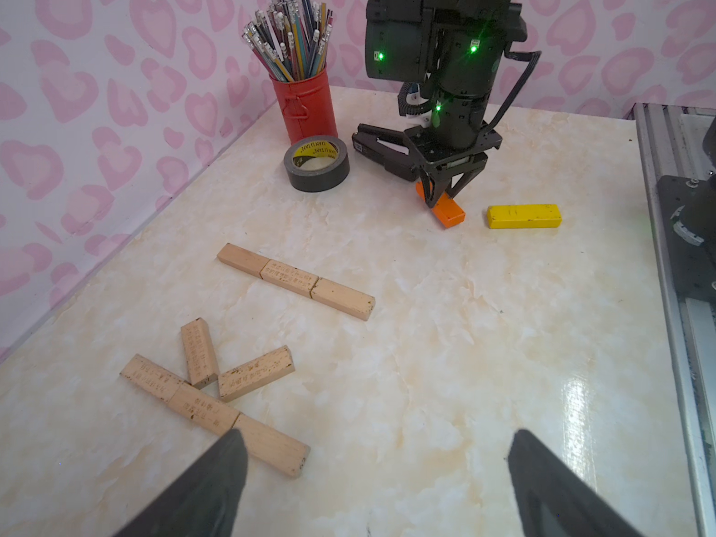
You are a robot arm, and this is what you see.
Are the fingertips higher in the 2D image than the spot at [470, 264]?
no

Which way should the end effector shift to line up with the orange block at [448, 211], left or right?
right

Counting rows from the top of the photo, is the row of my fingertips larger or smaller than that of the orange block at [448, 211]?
larger

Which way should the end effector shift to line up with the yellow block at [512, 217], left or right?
right

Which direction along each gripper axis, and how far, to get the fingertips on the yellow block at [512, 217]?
right by 18.0 cm; down by 3.6 cm; forward by 33.1 cm

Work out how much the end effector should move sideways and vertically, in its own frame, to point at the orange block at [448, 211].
right by 9.7 cm; down by 3.2 cm

